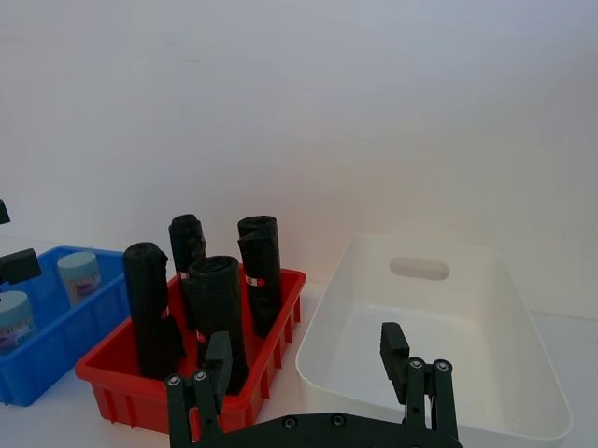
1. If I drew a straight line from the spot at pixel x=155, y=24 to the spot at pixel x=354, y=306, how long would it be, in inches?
20.0in
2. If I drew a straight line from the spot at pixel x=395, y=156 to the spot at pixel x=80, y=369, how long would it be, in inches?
17.4in
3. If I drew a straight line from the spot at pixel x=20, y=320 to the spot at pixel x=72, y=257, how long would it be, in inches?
4.5in
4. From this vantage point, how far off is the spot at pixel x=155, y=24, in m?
0.538m
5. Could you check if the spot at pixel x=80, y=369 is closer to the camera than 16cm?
No
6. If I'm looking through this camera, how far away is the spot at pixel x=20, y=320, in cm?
44.0cm
